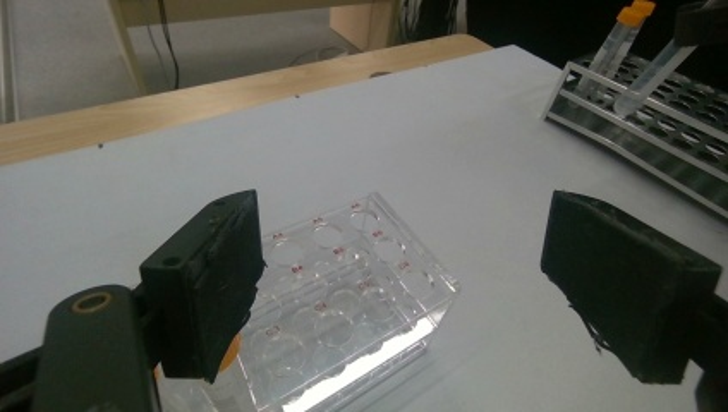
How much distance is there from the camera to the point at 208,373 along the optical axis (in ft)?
0.234

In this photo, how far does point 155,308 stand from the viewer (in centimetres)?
6.6

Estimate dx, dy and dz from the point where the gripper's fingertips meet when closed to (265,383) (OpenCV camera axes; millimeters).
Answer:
(-50, 70, 38)

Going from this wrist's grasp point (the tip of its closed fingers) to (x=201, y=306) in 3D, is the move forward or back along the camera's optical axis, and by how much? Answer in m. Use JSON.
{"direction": "back", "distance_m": 0.043}

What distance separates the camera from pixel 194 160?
0.336 metres

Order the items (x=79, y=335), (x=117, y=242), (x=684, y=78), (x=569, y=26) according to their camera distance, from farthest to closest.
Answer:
(x=569, y=26) → (x=684, y=78) → (x=117, y=242) → (x=79, y=335)

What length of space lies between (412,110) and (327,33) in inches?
81.68

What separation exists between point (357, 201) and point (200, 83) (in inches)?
69.45

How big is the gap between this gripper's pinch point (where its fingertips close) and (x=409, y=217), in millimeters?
207

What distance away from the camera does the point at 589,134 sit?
1.372 feet

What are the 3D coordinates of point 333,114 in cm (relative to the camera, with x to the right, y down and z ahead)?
(-3.3, -10.1, 41.1)

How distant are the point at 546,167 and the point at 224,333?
1.264 feet

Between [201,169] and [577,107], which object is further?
[577,107]

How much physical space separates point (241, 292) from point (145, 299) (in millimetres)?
22

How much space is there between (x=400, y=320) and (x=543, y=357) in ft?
0.420

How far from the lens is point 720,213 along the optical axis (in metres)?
0.350

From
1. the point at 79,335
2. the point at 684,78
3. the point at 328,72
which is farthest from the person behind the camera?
the point at 328,72

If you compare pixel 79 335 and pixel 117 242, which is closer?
pixel 79 335

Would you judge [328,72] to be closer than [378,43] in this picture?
Yes

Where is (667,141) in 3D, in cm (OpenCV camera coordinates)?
(29.8, -6.4, 36.3)

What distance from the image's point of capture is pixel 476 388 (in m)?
0.224

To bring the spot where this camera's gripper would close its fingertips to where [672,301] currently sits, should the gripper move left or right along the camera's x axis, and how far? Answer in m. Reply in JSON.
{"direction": "right", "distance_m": 0.045}

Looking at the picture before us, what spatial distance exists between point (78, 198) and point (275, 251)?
0.206m

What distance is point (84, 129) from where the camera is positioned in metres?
0.379

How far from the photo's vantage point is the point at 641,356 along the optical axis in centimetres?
7.1

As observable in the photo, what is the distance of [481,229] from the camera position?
316mm

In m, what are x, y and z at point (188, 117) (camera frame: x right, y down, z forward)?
(-0.196, -0.098, 0.412)
